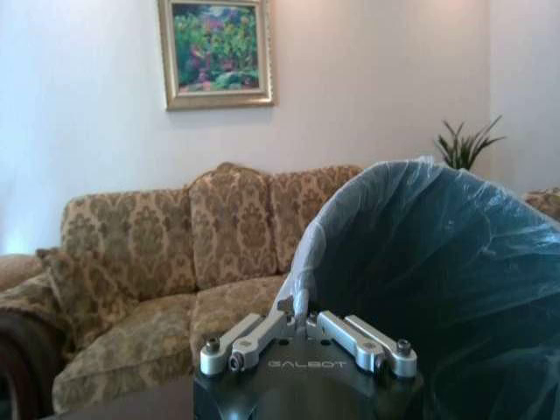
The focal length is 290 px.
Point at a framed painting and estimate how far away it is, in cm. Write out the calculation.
Position in the image: (216, 52)
Endpoints: (163, 55), (271, 49)
Size in pixels = √((271 − 163)² + (55 − 49)²) = 108 px
True size ≈ 79.2 cm
Depth = focal length × true size ÷ size in pixels = 290 × 79.2 ÷ 108 = 212.7 cm
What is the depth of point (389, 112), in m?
2.533
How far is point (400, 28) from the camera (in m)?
2.522
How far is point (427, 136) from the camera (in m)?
2.639
